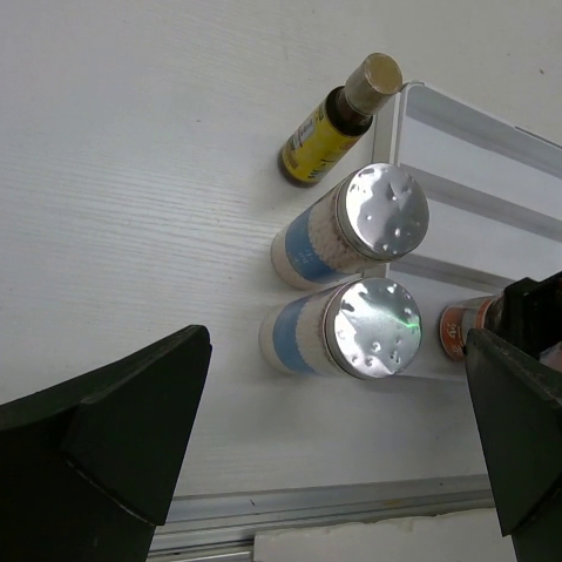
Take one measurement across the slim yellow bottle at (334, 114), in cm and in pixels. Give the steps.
Actual size ≈ 3.5 cm
Edges: (322, 102), (359, 137)
Size in the image = sqrt((359 - 322)^2 + (137 - 102)^2) = 51 px
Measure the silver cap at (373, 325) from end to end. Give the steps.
Actual size ≈ 5.5 cm
Edges: (373, 278), (373, 378)
Size in the image = 378 - 278 = 100 px
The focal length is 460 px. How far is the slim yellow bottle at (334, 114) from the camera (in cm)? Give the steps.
Distance = focal length * actual size / size in the image = 460 * 3.5 / 51 = 31.6 cm
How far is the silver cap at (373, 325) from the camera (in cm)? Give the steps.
Distance = focal length * actual size / size in the image = 460 * 5.5 / 100 = 25.3 cm
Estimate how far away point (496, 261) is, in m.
0.49
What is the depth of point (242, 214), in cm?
38.4
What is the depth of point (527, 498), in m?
0.10
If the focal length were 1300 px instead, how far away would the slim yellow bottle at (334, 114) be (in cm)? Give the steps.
Distance = focal length * actual size / size in the image = 1300 * 3.5 / 51 = 89.2 cm
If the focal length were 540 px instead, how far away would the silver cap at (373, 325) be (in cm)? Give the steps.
Distance = focal length * actual size / size in the image = 540 * 5.5 / 100 = 29.7 cm
